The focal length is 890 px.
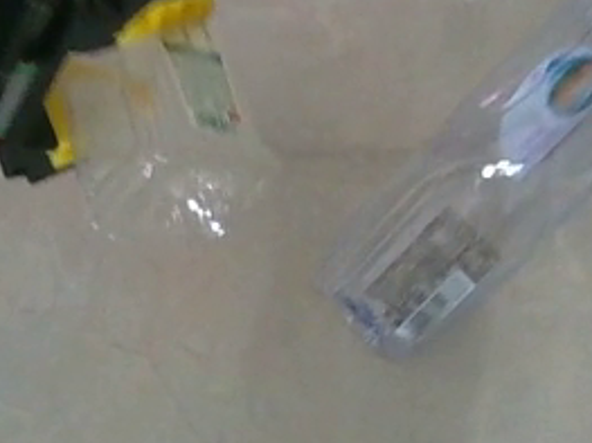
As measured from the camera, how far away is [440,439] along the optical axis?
1.099 feet

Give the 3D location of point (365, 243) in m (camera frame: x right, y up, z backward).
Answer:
(0.024, -0.007, -0.327)

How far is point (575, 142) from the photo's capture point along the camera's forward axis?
0.355 m

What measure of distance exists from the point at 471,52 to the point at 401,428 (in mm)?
169

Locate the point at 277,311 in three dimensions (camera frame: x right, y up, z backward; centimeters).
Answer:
(-0.9, -3.9, -39.5)

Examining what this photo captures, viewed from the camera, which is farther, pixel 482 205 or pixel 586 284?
pixel 586 284

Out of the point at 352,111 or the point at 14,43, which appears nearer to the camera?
the point at 14,43

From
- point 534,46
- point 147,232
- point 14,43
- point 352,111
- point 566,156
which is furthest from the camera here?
point 147,232

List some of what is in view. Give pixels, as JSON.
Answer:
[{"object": "blue-capped clear bottle", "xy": [507, 147]}]

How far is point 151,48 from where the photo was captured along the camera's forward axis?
1.039 feet

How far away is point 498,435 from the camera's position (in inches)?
12.83

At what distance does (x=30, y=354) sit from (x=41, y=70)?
8.66 inches

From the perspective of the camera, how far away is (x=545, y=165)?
35.8 cm

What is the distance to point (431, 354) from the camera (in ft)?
1.153

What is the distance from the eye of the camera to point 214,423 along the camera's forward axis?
386 mm

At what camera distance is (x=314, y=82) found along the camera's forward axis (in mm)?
446

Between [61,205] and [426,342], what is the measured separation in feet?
0.798

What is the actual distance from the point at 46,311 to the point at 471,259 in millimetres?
252
